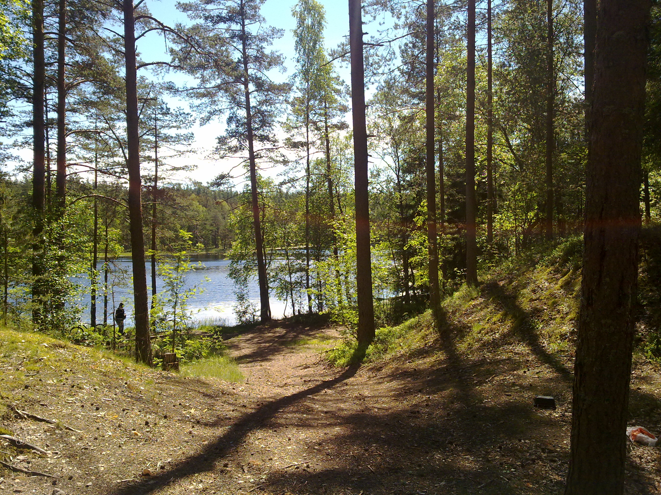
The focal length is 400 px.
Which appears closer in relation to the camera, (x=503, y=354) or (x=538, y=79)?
(x=503, y=354)

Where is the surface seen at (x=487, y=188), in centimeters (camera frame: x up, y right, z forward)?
(221, 591, 1524)

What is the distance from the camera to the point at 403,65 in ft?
37.4

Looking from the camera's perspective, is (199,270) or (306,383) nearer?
(306,383)

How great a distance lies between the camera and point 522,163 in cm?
1606

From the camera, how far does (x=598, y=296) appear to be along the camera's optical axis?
2.45m

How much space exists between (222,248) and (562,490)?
195 ft

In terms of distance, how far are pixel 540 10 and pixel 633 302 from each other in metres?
14.3

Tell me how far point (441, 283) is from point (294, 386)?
283 inches

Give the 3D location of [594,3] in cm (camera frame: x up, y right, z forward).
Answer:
(591, 637, 978)

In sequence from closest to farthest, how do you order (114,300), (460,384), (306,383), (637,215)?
(637,215) → (460,384) → (306,383) → (114,300)

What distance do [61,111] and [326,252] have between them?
50.6 feet

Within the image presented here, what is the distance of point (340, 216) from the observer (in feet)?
45.3

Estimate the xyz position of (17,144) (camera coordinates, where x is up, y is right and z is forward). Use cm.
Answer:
(379, -1151, 1489)

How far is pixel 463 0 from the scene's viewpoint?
37.4ft

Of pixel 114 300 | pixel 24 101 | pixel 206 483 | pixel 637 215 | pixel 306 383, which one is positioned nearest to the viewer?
pixel 637 215

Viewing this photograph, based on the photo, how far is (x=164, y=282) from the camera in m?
10.1

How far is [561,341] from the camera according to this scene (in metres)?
6.08

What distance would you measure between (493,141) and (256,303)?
17545 millimetres

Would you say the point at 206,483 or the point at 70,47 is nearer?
the point at 206,483

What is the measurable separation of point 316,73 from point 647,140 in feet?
57.7

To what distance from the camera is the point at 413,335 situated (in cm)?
1012

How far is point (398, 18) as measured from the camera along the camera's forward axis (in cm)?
1139
